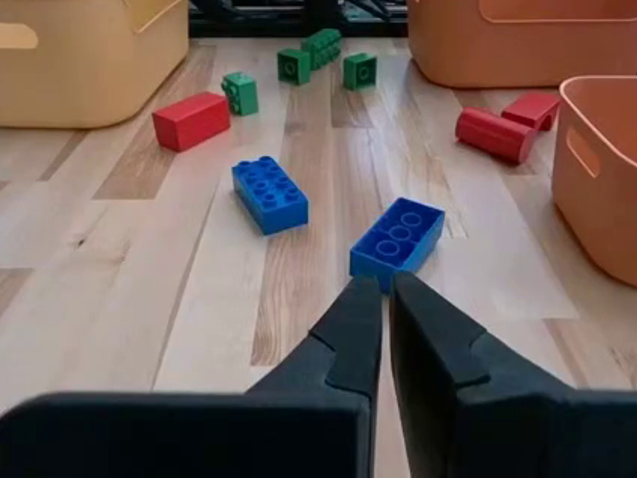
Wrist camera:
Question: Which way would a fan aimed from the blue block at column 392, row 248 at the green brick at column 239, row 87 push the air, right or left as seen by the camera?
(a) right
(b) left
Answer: (b)

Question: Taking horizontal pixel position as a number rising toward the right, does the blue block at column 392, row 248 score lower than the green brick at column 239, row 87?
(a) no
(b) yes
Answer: (a)

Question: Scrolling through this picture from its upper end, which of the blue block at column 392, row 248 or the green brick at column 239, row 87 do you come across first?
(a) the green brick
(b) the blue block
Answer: (a)

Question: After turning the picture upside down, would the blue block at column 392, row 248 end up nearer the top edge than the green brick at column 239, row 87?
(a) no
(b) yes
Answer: (b)

